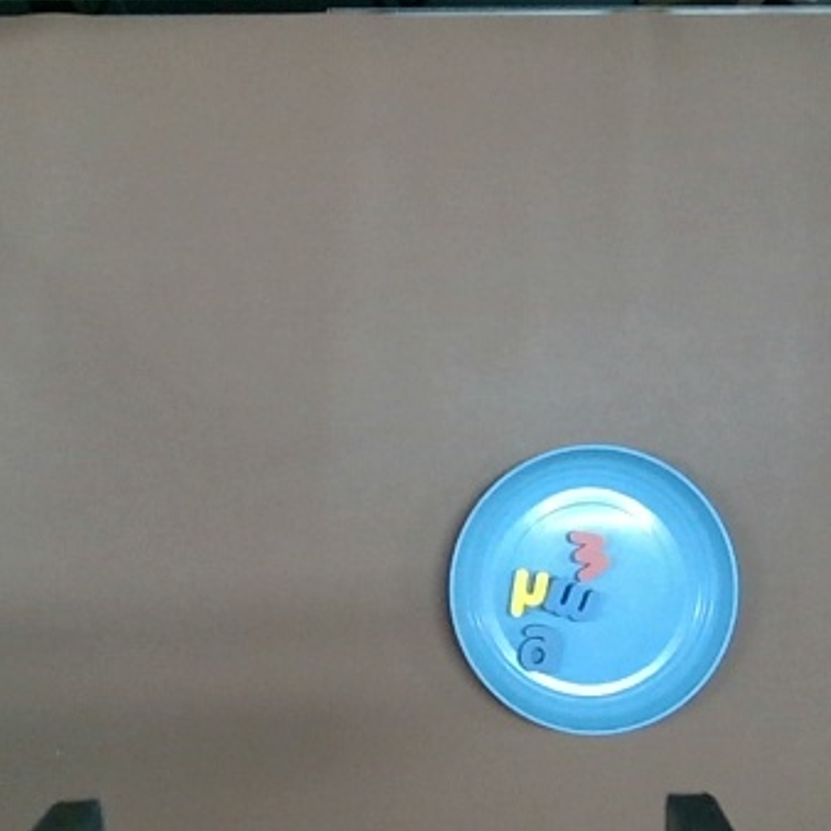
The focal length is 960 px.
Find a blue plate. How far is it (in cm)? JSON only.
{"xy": [596, 581], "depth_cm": 66.6}
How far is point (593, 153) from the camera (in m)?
0.679
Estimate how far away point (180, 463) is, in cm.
67.2
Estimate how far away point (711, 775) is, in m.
0.666
